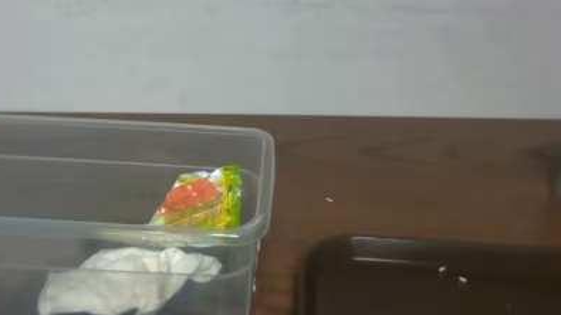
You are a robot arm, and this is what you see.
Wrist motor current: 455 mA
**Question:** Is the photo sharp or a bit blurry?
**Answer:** A bit blurry

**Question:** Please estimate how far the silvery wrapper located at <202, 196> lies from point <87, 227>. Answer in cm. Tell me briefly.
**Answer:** I'd say 10.1 centimetres.

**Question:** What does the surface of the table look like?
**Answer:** It is dark brown with a faint wood-grain pattern.

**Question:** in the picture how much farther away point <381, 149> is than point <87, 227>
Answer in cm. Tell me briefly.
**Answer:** The gap is 31.9 centimetres.

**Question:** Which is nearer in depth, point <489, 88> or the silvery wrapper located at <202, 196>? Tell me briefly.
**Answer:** Closer: the silvery wrapper located at <202, 196>

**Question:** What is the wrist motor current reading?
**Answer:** 455 mA

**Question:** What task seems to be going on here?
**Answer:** Possibly clearing rubbish into a bin

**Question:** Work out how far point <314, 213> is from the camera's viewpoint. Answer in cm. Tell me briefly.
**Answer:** Approximately 42.4 centimetres.

